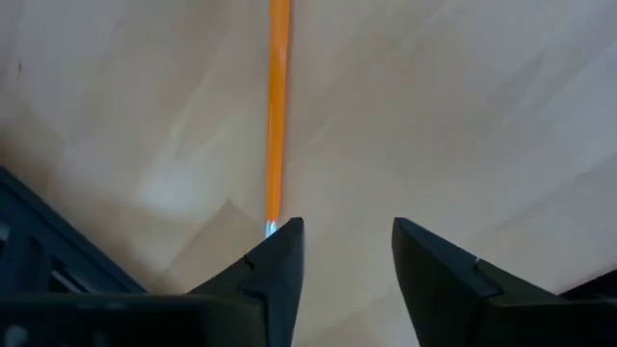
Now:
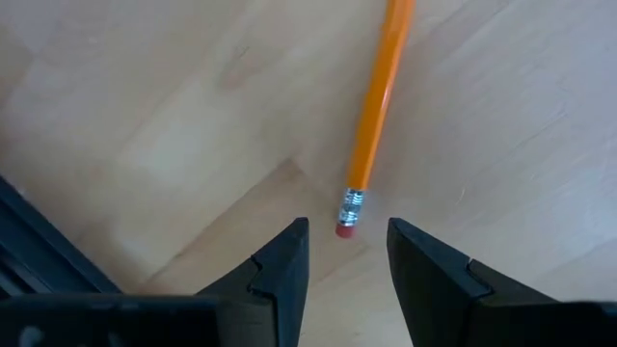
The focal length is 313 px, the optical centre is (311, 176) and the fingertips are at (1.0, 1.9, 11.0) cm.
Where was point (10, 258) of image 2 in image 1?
[67, 268]
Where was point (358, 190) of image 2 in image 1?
[273, 221]
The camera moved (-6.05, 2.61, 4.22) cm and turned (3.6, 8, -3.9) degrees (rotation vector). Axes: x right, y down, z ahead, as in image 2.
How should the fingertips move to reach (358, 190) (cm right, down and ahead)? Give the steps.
In image 1: (273, 221)
Lens distortion: small
Without the rotation = (273, 221) rotated by (-3.6, -8, 3.9) degrees = (223, 239)
Shift in x = 223 - 358 = -135 px
Pixels from centre = 223 - 311 = -88 px
Depth = (focal length * move right - pixels from centre * move ahead) / shift = (313 * (-6.05) - (-88) * 4.22) / (-135) = (-1893.65 - (-371.36)) / (-135) = -1522.29 / (-135) = 11.3 cm
Right of the camera = (x - centre x) * depth / focal length = (358 - 311) * 11.3 / 313 = 1.7 cm
Down from the camera = (y - centre y) * depth / focal length = (190 - 176) * 11.3 / 313 = 0.5 cm
From the fingertips = (right, down, depth) - fingertips = (1.7, 0.5, 11.3) - (1.0, 1.9, 11.0) = (0.7, -1.4, 0.3) cm
Between the fingers? maybe
